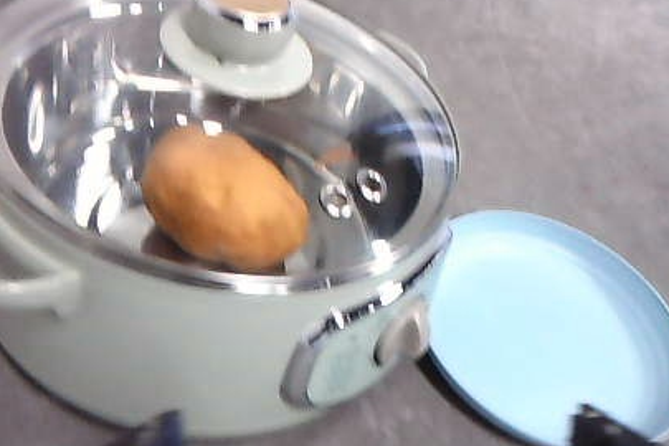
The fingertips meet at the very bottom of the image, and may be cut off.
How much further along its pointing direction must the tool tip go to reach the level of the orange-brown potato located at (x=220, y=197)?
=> about 10.0 inches
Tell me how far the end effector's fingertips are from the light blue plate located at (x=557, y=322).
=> about 16.3 inches
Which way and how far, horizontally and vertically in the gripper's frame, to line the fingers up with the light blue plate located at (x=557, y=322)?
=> 4.9 inches to the right and 5.5 inches down
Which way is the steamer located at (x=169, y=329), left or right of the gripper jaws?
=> left
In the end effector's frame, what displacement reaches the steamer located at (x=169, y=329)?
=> 3.5 inches to the left, 2.3 inches down and 6.8 inches forward
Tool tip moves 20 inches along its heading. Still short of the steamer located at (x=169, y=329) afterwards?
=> no
